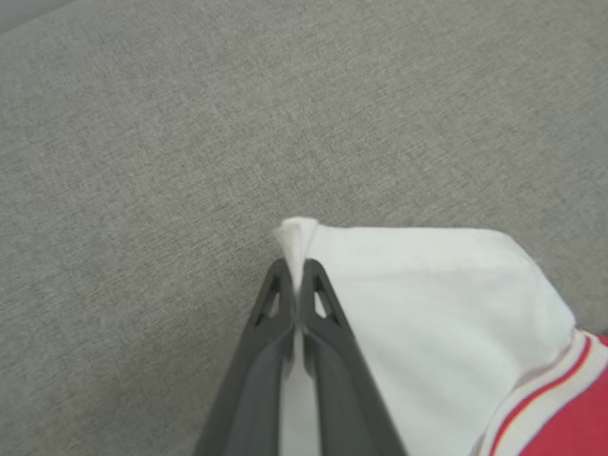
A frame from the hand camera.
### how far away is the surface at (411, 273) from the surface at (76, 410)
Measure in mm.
~133 millimetres

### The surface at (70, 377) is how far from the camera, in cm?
12.9 centimetres.

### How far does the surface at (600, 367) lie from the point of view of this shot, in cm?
Approximately 14.3 centimetres.

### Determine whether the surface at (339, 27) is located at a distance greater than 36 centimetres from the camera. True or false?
false

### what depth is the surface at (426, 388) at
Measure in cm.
I'd estimate 12.9 centimetres.

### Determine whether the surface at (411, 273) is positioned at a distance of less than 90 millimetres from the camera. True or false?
false

